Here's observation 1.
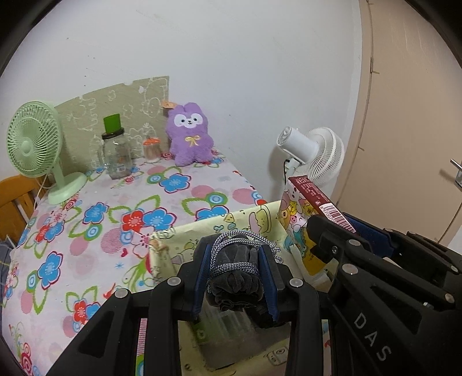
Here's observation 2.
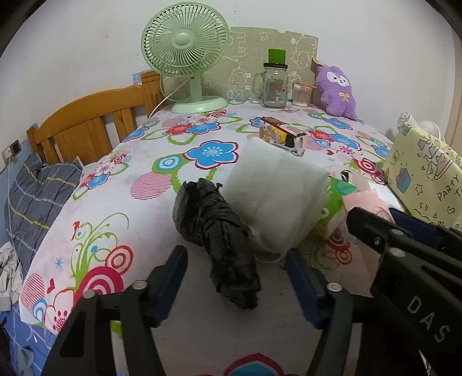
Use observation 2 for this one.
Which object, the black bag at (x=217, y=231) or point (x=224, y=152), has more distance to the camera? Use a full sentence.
Of the pair the black bag at (x=217, y=231) and point (x=224, y=152), the one farther out is point (x=224, y=152).
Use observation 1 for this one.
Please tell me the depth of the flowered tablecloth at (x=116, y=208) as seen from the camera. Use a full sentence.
The distance between the lens and the flowered tablecloth at (x=116, y=208) is 0.339 m.
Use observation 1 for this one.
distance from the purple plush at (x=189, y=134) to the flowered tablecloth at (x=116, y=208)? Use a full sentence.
The Euclidean distance from the purple plush at (x=189, y=134) to the flowered tablecloth at (x=116, y=208) measures 0.290 m.
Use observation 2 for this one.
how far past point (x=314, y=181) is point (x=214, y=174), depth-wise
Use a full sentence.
The front-to-back separation from point (x=314, y=181) back to point (x=214, y=174) is 0.118 m.
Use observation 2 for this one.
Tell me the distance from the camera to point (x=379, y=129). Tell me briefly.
The photo places point (x=379, y=129) at a depth of 0.634 m.
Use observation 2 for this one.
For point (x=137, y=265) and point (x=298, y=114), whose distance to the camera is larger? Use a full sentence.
Comparing point (x=137, y=265) with point (x=298, y=114), the object at greater depth is point (x=298, y=114).
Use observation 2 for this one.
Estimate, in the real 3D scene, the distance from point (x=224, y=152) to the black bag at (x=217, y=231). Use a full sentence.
The Euclidean distance from point (x=224, y=152) to the black bag at (x=217, y=231) measures 0.186 m.
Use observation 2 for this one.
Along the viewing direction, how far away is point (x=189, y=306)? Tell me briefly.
Point (x=189, y=306) sits 0.104 m from the camera.
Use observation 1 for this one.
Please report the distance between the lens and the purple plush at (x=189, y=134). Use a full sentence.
Measured from the camera, the purple plush at (x=189, y=134) is 0.482 m away.
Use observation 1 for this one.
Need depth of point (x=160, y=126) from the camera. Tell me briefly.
Measured from the camera, point (x=160, y=126) is 0.540 m away.
